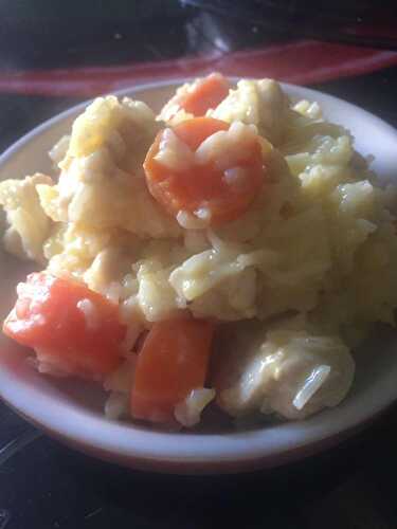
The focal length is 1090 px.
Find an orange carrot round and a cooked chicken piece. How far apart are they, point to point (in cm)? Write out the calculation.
Orange carrot round: pixel (67, 325), depth ≈ 27.6 cm
Cooked chicken piece: pixel (281, 371), depth ≈ 26.2 cm
Offset across the image ≈ 5.4 cm
Depth offset = 27.6 - 26.2 = 1.4 cm
Straight-line distance = √(offset across the image² + depth offset²) = √(5.4² + 1.4²) = 5.6 cm
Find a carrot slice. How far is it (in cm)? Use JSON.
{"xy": [204, 177], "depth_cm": 27.8}
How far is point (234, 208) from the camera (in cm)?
27.6
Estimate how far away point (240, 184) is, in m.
0.275
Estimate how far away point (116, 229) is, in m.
0.291
